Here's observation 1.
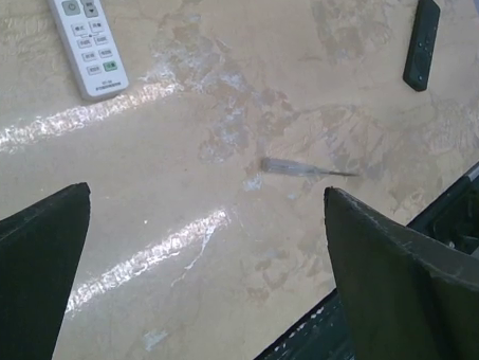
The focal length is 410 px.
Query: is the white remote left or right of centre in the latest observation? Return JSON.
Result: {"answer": "left"}
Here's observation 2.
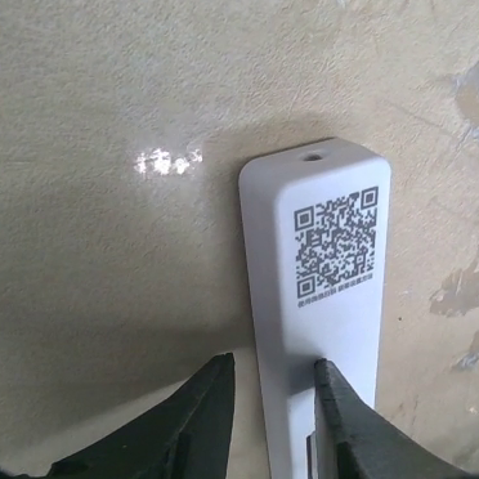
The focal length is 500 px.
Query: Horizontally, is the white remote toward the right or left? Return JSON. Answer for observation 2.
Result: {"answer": "right"}
